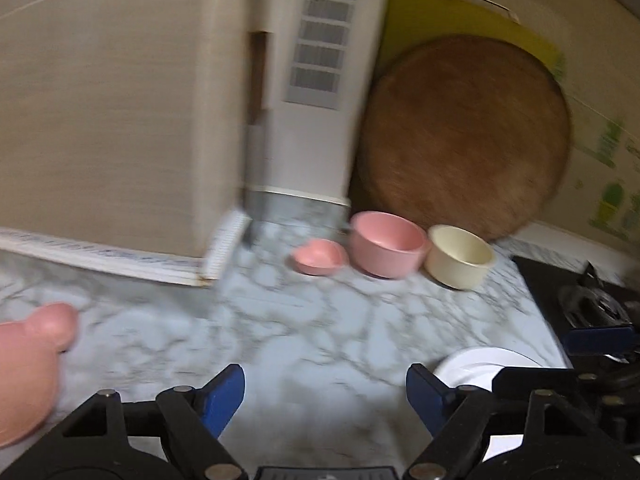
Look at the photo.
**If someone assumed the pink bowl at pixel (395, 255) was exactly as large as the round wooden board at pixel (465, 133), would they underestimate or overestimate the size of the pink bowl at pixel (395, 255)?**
overestimate

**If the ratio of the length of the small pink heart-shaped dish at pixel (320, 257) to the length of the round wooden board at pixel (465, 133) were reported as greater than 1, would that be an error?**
yes

